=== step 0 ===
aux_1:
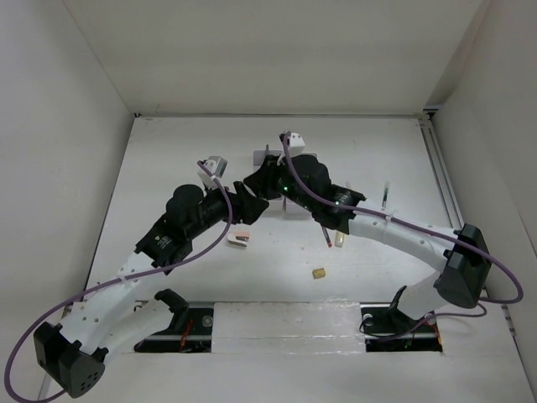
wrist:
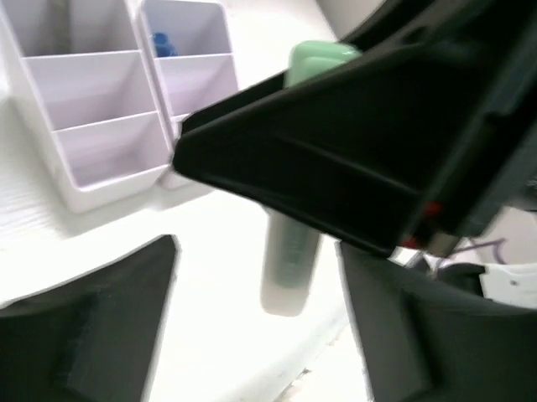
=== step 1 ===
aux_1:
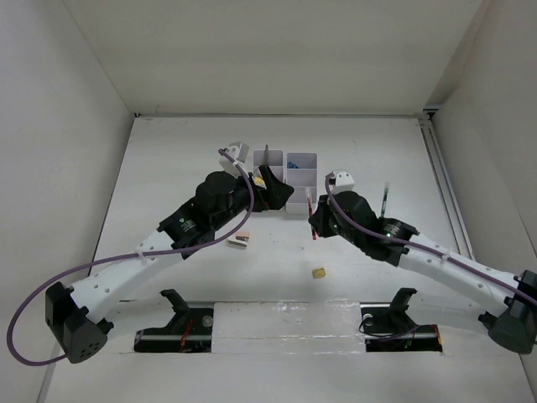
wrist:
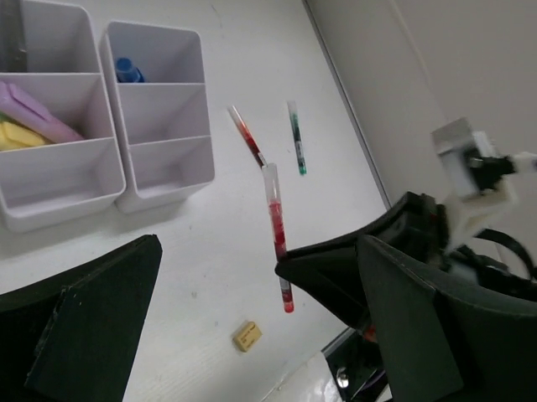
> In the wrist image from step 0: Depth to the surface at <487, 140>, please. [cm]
The camera is separated from the surface at <487, 140> by 9.5 cm.
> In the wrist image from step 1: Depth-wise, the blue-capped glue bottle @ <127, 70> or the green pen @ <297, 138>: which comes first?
From the camera's viewpoint, the closer of the blue-capped glue bottle @ <127, 70> and the green pen @ <297, 138> is the blue-capped glue bottle.
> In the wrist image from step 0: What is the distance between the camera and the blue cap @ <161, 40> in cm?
The blue cap @ <161, 40> sits 30.5 cm from the camera.
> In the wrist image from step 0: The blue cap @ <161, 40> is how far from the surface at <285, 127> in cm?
The straight-line distance between the surface at <285, 127> and the blue cap @ <161, 40> is 26.7 cm.
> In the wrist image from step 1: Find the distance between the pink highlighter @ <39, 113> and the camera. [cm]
The range from the camera to the pink highlighter @ <39, 113> is 25.7 cm.
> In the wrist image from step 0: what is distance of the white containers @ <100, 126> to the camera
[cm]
Along the camera's viewing axis, the white containers @ <100, 126> are 28.0 cm out.
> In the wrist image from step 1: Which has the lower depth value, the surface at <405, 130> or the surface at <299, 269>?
Of the surface at <405, 130> and the surface at <299, 269>, the camera is closer to the surface at <299, 269>.
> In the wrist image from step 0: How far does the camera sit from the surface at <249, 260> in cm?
The camera is separated from the surface at <249, 260> by 42.1 cm.
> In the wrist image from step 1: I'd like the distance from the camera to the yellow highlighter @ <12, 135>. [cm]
The image puts the yellow highlighter @ <12, 135> at a depth of 24.5 cm.
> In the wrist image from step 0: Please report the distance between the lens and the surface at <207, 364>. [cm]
The depth of the surface at <207, 364> is 35.1 cm.
